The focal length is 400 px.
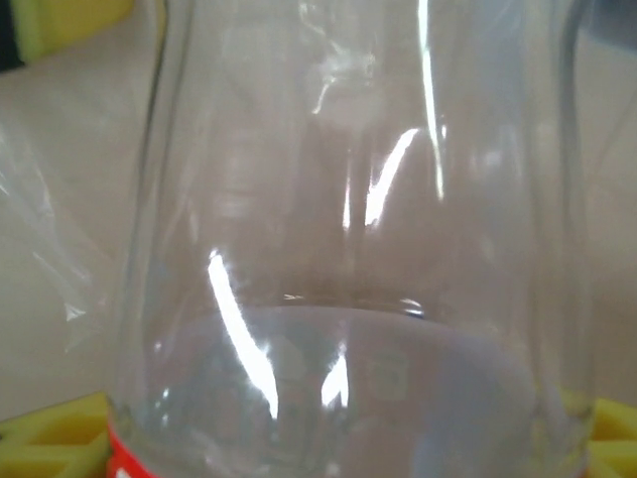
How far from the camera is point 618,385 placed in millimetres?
272

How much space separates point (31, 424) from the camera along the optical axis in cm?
6.8

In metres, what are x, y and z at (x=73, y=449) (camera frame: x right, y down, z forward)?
(-0.037, 0.032, 0.059)

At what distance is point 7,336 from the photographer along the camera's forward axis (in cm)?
34.7

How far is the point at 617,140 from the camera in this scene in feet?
1.151

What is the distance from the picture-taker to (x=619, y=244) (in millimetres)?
313

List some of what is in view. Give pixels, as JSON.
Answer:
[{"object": "clear bottle", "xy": [350, 250]}]

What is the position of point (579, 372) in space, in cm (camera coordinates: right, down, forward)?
(20.5, 10.5, 30.4)

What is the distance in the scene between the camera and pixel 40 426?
6.7 cm

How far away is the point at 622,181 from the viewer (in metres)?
0.334

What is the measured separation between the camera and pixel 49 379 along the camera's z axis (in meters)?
0.335
